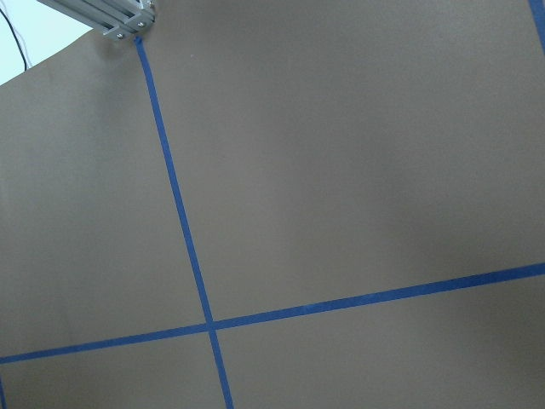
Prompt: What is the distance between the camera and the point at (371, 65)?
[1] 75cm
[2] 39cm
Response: [2]

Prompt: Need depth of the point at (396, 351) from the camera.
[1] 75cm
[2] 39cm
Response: [2]

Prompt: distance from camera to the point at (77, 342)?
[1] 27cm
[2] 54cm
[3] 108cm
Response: [2]

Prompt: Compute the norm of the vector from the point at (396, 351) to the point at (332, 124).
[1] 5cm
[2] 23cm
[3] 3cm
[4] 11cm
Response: [2]

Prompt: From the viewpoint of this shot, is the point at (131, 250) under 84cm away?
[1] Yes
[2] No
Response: [1]

